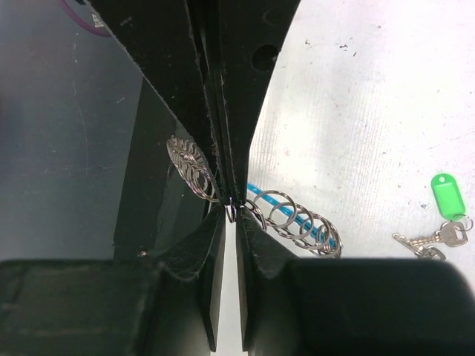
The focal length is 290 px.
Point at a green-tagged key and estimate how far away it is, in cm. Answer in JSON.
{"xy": [446, 190], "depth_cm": 30.0}
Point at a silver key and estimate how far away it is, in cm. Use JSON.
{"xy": [429, 252], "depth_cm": 30.2}
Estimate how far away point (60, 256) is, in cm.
45.9
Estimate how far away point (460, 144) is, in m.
0.300
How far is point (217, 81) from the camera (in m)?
0.088
